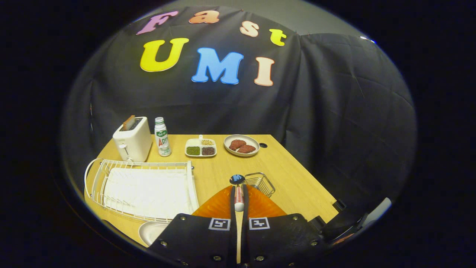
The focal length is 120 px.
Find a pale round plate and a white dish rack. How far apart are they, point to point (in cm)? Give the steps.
Pale round plate: at (250, 140), depth: about 70.9 cm
White dish rack: at (146, 191), depth: about 28.0 cm
Gap across the image: about 42.1 cm
Depth gap = 70.9 - 28.0 = 42.9 cm
Total distance = sqrt(gap across the image^2 + depth gap^2) = sqrt(42.1^2 + 42.9^2) = 60.1 cm
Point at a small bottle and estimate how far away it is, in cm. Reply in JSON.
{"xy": [159, 129], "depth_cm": 40.6}
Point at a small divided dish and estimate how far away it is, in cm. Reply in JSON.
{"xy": [194, 142], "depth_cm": 61.3}
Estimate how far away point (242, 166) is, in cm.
52.2
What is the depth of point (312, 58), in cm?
72.0
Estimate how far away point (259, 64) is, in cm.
77.8
